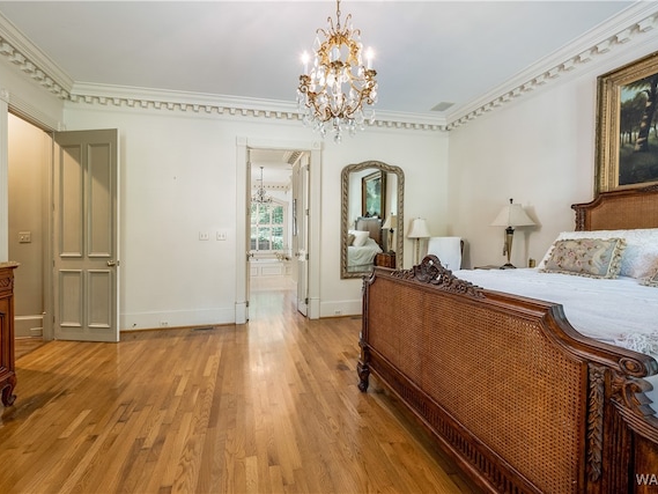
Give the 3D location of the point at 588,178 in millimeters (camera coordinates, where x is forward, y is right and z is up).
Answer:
(3022, 2322, 613)

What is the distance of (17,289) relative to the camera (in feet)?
11.6

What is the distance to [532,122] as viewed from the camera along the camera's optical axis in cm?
356

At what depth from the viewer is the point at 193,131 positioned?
4.06 metres

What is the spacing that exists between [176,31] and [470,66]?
2801 millimetres

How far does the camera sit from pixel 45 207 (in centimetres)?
353

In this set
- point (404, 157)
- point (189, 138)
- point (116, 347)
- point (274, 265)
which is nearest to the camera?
point (116, 347)

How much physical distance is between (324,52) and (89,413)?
9.32ft

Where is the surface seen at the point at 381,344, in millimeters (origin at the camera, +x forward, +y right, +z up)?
(2371, 369, -698)

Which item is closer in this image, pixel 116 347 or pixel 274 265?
pixel 116 347

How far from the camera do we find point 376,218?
4908 mm

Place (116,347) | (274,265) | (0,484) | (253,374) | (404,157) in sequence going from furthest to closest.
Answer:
(274,265), (404,157), (116,347), (253,374), (0,484)

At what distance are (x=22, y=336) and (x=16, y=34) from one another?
3012 mm

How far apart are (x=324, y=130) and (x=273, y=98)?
1.99 metres

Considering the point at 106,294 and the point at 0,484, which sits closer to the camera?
the point at 0,484

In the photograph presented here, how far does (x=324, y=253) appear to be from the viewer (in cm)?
462

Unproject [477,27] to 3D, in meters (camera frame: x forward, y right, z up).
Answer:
(2.73, 1.21, 1.80)

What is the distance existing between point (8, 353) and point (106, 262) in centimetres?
142

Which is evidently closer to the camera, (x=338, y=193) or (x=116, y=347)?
(x=116, y=347)

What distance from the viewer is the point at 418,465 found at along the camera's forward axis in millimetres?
1683

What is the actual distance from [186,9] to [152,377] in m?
2.88

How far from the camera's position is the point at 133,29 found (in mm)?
2673

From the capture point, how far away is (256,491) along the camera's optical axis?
1484 millimetres
